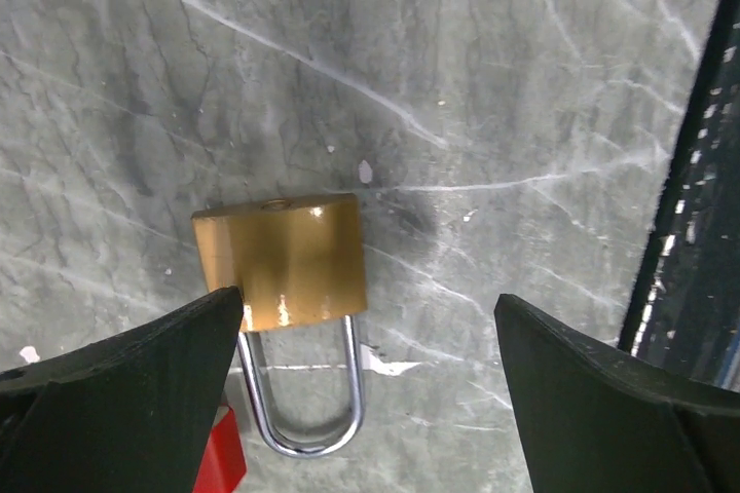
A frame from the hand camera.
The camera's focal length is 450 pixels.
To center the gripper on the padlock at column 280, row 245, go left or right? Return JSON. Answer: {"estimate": "left"}
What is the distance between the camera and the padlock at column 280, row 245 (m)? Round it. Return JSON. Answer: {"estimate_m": 0.15}
